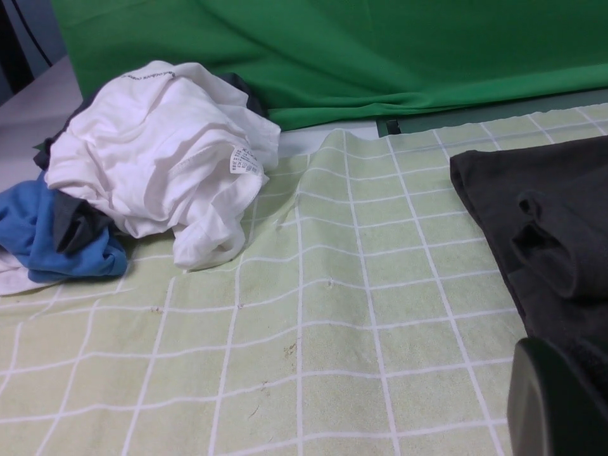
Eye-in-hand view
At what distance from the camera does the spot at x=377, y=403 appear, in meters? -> 0.302 m
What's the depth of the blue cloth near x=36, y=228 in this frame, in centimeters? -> 44.8 cm
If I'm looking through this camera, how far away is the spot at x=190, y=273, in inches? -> 16.9 in
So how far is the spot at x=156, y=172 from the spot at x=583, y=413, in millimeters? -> 405 mm
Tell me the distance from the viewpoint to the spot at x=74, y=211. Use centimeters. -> 44.1 cm
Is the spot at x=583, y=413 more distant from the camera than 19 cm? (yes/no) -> no
